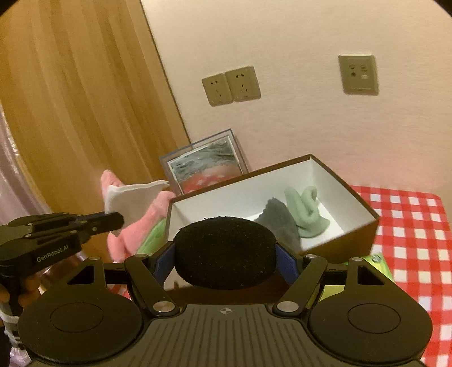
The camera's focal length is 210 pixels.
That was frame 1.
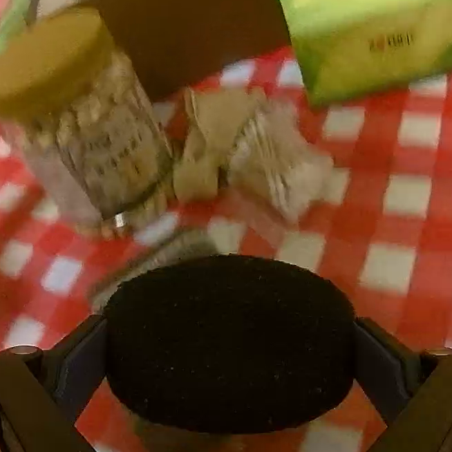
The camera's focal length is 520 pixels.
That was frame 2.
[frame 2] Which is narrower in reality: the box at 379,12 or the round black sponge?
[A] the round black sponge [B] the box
A
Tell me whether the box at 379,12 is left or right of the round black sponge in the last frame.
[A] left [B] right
B
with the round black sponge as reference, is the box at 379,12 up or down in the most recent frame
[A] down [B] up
B
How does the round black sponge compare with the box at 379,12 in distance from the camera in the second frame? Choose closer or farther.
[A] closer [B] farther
A
